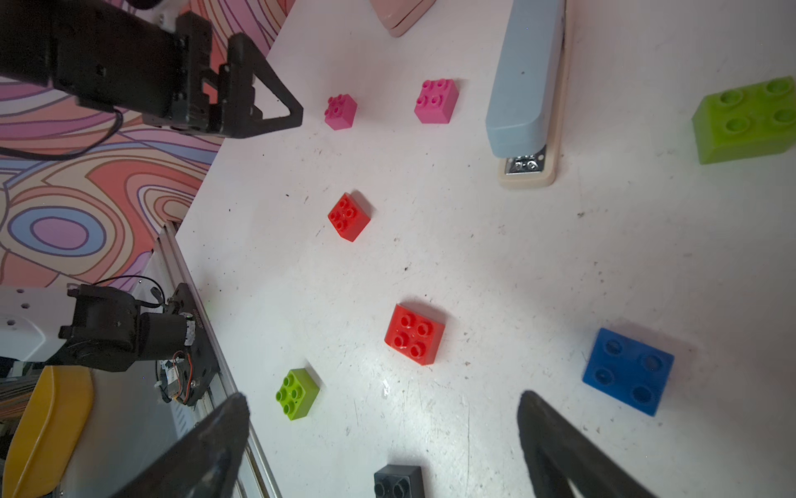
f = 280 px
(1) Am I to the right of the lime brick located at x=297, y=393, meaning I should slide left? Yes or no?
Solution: Yes.
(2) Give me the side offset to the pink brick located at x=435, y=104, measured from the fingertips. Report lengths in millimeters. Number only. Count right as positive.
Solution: 45
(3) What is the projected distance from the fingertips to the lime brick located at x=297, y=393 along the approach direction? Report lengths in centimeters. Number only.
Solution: 12
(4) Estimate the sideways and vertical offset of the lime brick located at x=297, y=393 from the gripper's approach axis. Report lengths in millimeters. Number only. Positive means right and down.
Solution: (-88, 149)
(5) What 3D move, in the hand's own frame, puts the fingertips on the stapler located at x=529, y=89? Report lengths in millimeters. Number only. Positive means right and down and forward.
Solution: (88, -93, 136)
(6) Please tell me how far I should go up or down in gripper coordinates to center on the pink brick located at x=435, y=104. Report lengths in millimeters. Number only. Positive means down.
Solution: -84
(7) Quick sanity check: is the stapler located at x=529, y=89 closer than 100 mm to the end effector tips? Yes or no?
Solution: No.
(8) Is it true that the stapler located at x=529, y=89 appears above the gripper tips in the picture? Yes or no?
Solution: Yes.
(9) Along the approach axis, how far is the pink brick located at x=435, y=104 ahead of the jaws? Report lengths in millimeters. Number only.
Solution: 234
